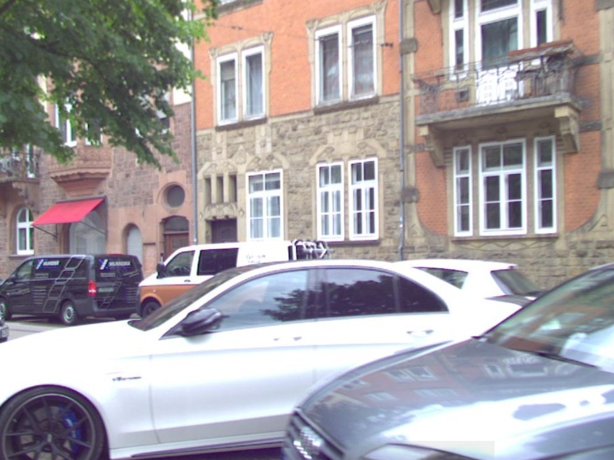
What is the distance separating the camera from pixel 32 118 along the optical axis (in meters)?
6.12

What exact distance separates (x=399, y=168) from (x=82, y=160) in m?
11.9

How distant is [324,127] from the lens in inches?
698

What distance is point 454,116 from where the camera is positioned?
1446 cm

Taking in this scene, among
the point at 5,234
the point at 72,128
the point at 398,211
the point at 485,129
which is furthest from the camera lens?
the point at 5,234

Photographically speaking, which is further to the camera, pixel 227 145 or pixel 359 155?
pixel 227 145

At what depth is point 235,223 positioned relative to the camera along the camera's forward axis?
1981cm

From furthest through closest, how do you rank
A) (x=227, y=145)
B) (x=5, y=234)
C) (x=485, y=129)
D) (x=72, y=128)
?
(x=5, y=234) > (x=227, y=145) > (x=485, y=129) > (x=72, y=128)

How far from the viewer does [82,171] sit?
22.6m

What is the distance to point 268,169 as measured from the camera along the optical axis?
18.7 m

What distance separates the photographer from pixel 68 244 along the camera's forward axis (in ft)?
80.6

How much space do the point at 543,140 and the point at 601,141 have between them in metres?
1.13

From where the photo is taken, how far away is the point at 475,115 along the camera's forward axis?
14.3 m

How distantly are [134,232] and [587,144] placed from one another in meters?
14.5

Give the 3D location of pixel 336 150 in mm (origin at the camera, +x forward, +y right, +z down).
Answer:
(17464, 745, -2013)

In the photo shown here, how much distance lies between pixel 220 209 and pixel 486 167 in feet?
26.3

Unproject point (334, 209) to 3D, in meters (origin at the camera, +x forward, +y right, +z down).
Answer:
(17.72, 0.69, -0.54)

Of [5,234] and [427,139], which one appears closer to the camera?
[427,139]

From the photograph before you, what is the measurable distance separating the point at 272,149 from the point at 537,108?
7.57 m

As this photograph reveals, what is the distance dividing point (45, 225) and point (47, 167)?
299 cm

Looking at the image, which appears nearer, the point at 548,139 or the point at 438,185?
the point at 548,139

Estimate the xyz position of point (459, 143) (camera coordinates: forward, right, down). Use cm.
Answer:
(1540, 345, -190)

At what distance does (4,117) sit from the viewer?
6467 mm
